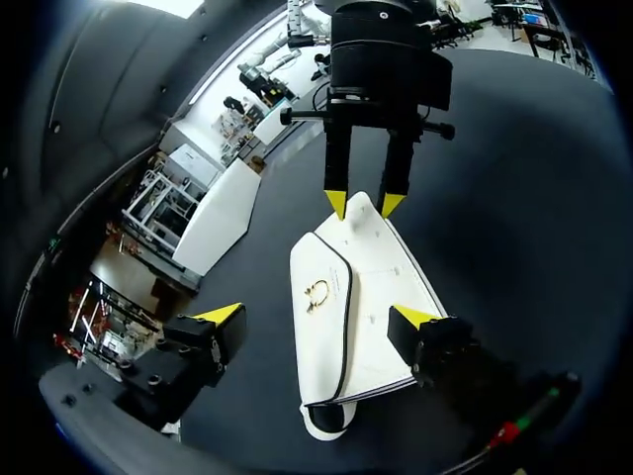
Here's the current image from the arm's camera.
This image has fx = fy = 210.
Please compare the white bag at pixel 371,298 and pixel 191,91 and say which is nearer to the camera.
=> white bag at pixel 371,298
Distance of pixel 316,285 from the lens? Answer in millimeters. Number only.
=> 211
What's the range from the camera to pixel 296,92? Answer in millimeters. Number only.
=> 3995
